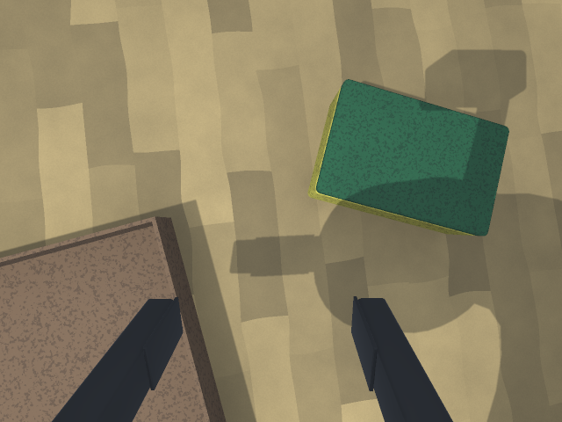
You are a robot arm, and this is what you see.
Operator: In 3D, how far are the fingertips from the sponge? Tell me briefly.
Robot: I estimate 111 mm.
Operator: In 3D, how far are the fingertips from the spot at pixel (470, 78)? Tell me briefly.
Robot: I estimate 208 mm.
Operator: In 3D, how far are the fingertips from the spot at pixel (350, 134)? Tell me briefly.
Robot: I estimate 102 mm.
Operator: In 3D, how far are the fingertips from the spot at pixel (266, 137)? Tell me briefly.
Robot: I estimate 111 mm.
